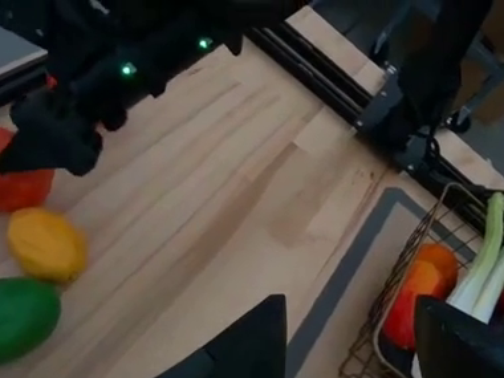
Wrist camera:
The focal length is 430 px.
### Is the claim 'the leek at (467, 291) is not on the left side of the photo' correct?
yes

### Starting from the centre of the picture, which direction leads toward the leek, right or left?
right

